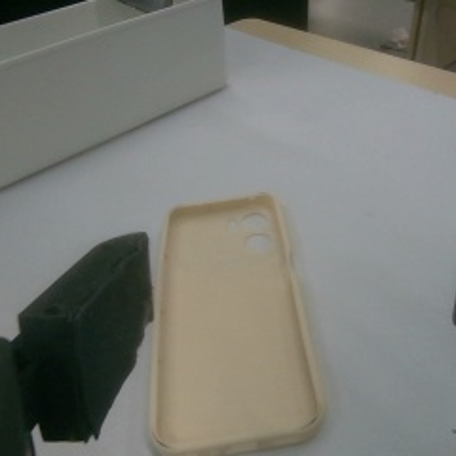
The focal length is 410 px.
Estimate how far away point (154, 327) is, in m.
0.228
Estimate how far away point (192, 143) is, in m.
0.372
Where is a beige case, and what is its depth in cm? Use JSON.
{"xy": [236, 392], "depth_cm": 20.2}
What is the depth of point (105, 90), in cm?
35.3
